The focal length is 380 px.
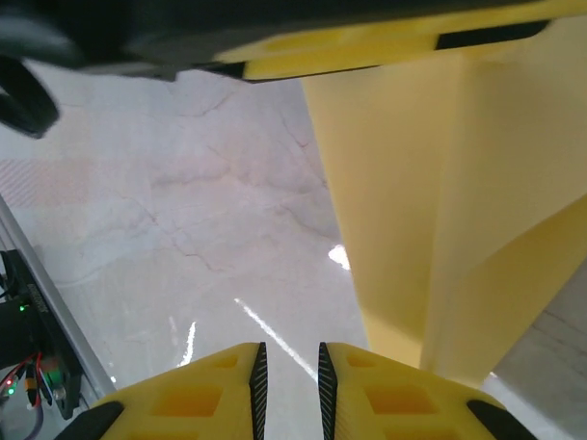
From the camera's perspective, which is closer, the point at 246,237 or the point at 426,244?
the point at 426,244

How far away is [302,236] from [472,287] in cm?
5.6

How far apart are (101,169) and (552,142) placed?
0.235m

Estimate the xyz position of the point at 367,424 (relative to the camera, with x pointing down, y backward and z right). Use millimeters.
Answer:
(30, -56, 11)

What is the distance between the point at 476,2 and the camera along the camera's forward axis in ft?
0.112

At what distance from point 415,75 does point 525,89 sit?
0.026m

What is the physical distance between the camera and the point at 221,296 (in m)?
0.167

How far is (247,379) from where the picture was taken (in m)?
0.070

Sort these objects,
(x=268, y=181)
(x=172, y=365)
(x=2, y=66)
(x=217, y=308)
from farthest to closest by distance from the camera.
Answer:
1. (x=172, y=365)
2. (x=217, y=308)
3. (x=268, y=181)
4. (x=2, y=66)

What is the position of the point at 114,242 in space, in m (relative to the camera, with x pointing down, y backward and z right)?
(0.014, -0.237, -0.114)

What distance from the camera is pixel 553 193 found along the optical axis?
81mm

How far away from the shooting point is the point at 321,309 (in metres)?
0.130

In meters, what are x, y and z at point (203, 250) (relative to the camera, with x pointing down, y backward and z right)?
(0.014, -0.172, -0.041)

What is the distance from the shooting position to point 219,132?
0.153 m

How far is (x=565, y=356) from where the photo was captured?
0.084 m

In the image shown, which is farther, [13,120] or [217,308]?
[217,308]

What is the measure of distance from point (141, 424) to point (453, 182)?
84 millimetres

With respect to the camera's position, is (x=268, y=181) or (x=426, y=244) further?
(x=268, y=181)

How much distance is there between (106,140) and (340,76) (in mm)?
170

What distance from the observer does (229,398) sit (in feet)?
0.210

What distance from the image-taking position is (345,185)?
0.116 m

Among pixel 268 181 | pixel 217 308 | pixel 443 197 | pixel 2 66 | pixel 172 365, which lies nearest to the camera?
pixel 2 66

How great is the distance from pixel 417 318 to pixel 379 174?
0.137ft
